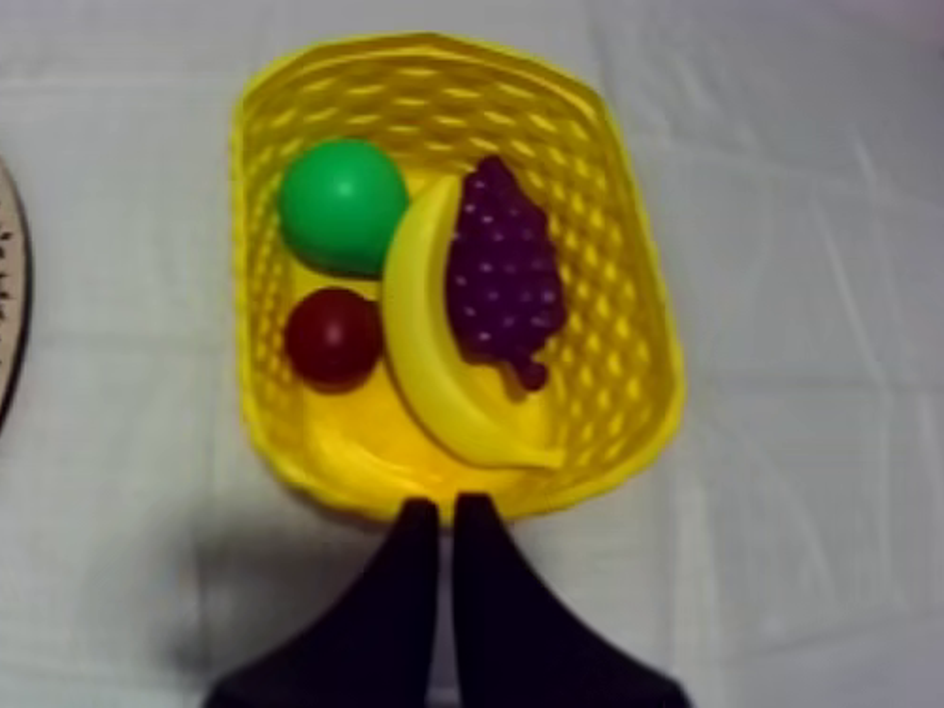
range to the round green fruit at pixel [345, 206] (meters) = 0.332
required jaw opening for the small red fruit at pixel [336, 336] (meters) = 0.045
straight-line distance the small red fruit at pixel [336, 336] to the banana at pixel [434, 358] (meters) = 0.046
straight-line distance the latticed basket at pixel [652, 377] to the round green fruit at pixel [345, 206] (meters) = 0.159
